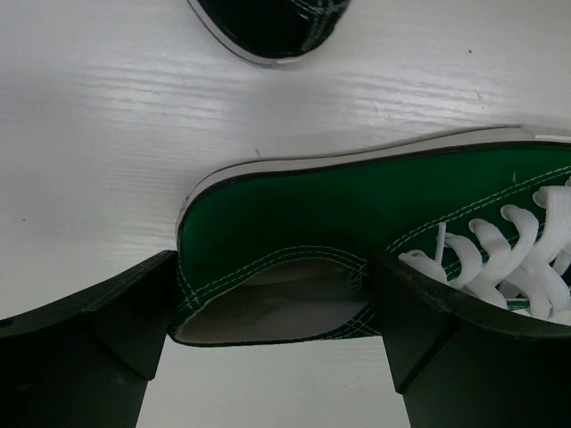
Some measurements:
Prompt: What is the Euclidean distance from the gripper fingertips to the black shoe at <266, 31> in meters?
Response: Around 0.09 m, I'd say.

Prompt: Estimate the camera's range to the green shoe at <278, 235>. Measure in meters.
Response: I'd say 0.14 m.

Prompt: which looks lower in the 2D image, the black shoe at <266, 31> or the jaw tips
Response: In the 2D image, the jaw tips appear lower than the black shoe at <266, 31>.

